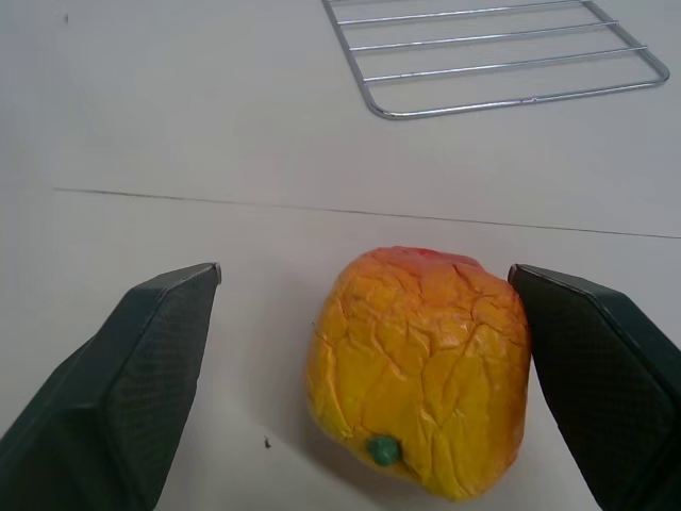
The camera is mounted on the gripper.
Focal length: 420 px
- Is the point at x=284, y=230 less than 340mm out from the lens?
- Yes.
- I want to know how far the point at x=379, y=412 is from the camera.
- 80mm.
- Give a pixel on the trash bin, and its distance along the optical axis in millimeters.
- Not in frame.
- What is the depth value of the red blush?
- 98mm.
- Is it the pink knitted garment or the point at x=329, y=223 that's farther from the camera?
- Can't see any pink knitted garment.
